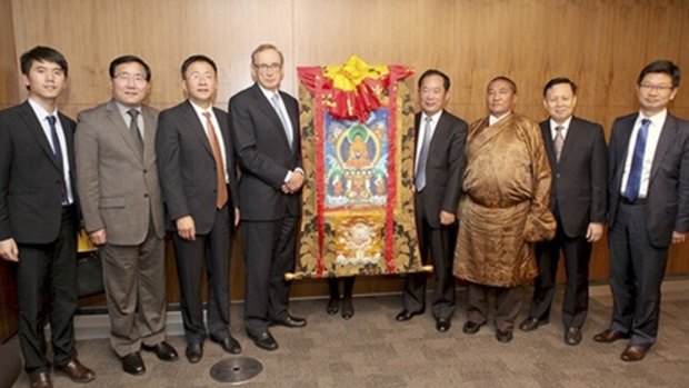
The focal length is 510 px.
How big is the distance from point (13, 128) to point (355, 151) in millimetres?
1767

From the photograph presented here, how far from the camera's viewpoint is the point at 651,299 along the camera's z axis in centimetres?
285

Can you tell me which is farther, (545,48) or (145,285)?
(545,48)

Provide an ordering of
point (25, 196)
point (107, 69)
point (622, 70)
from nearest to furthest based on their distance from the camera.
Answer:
point (25, 196)
point (107, 69)
point (622, 70)

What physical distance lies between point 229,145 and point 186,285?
32.3 inches

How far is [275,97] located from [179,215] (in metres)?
0.89

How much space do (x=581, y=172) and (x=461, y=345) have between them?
123 centimetres

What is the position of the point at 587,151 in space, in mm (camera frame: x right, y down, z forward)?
(1410, -245, 2973)

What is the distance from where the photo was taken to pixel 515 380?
8.63 ft

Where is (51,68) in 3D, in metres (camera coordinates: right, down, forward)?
(-1.39, -0.60, 2.43)

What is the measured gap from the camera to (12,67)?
3.16 metres

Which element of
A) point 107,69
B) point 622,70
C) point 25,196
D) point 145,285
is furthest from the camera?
point 622,70

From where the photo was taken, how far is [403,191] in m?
3.19

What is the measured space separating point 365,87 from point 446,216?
36.5 inches

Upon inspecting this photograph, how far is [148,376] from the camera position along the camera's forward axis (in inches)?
106

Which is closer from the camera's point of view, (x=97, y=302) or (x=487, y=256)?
(x=487, y=256)

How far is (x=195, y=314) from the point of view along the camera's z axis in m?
2.89

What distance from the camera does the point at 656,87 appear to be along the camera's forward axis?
276cm

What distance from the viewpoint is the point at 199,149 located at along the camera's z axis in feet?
8.98

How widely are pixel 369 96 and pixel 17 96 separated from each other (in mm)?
2207

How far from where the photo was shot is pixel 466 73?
376 centimetres

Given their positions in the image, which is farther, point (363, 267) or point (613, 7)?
point (613, 7)

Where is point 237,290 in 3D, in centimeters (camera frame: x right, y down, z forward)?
(-79, 71, 377)
